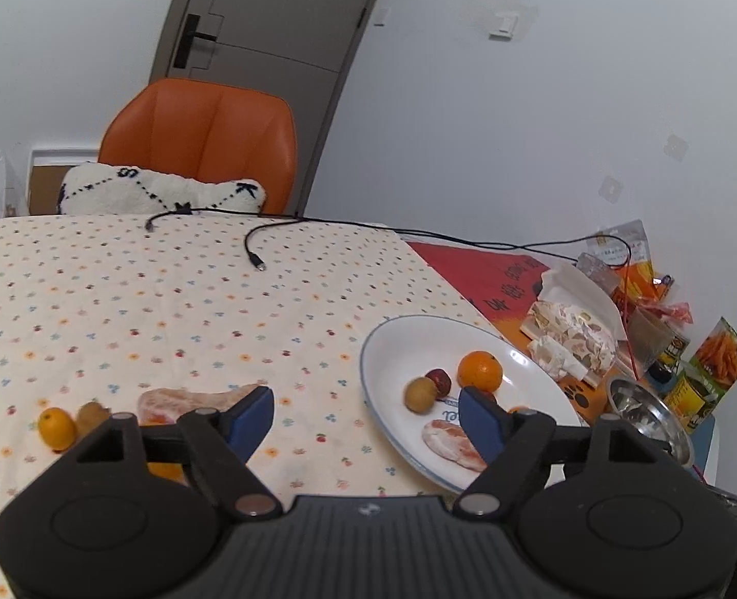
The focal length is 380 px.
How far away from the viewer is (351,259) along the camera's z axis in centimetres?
49.8

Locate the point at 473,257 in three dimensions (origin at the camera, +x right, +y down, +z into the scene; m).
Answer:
(0.202, -0.081, 0.711)

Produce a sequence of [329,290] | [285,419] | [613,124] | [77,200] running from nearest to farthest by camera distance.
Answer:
[285,419] → [329,290] → [77,200] → [613,124]

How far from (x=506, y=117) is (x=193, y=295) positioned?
990 millimetres

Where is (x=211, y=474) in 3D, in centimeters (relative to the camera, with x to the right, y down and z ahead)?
(-3.2, 3.6, 6.8)

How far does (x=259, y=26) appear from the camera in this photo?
125.1 cm

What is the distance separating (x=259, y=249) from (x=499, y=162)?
0.814 metres

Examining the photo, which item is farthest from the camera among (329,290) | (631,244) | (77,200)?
(631,244)

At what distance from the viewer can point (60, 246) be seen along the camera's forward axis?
1.009 ft

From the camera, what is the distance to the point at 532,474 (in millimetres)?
72

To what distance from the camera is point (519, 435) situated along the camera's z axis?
0.088 meters

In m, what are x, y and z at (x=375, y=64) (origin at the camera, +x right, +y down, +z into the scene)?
(0.031, -1.005, 1.418)

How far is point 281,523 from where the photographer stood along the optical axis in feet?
0.177

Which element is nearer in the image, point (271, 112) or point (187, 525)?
point (187, 525)

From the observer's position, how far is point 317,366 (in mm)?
309

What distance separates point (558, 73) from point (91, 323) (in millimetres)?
1114

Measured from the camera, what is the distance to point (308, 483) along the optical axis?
0.213m

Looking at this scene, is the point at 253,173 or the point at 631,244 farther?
the point at 253,173

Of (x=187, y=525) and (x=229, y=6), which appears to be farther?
(x=229, y=6)

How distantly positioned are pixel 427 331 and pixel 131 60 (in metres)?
1.555

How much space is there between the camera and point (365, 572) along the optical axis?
0.145ft

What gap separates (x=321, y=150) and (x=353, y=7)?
74.1 cm

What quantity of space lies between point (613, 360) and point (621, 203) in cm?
51.5
